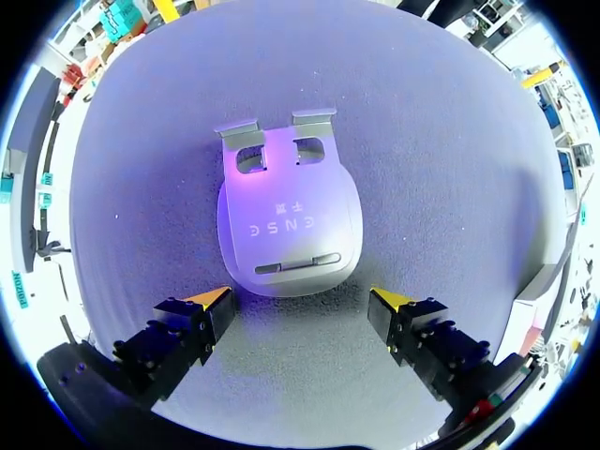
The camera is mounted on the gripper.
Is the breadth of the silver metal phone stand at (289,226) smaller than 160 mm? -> yes
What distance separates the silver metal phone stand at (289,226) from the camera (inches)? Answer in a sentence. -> Looking through the camera, the silver metal phone stand at (289,226) is about 3.6 in away.
